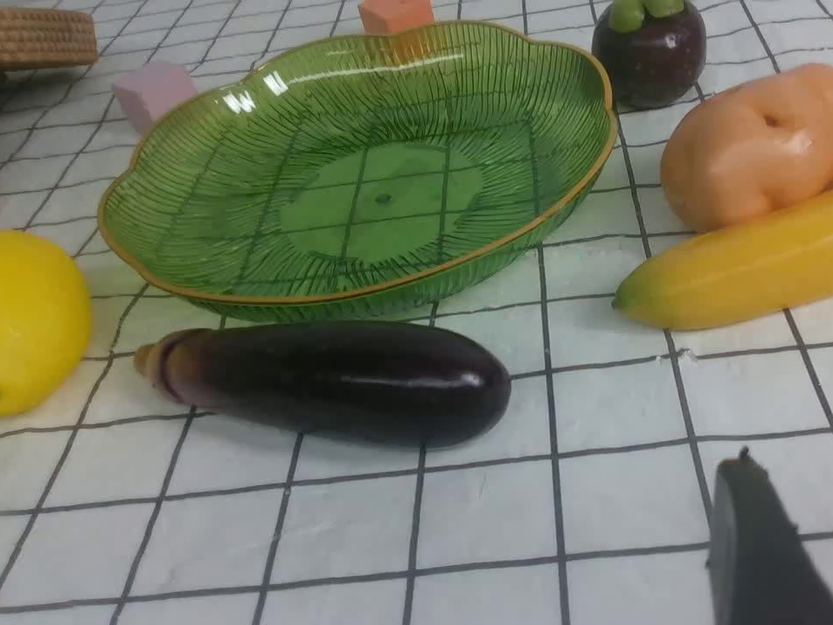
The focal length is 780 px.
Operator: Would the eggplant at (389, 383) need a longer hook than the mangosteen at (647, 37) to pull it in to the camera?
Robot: No.
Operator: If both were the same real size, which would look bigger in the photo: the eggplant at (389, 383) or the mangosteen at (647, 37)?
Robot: The eggplant.
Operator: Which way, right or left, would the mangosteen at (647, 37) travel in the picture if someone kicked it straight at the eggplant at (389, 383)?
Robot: Left.
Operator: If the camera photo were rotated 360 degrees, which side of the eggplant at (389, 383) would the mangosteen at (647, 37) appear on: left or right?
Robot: Right.
